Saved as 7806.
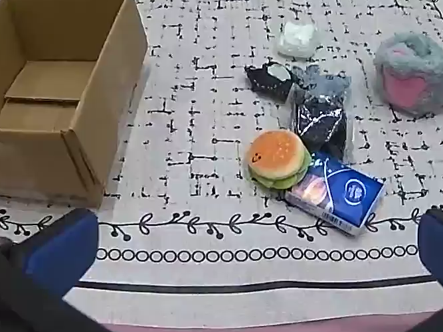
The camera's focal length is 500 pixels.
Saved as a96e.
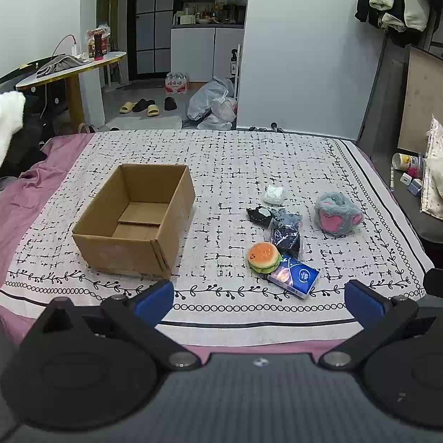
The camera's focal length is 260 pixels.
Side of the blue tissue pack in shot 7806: right.
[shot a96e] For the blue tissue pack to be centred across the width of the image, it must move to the left.
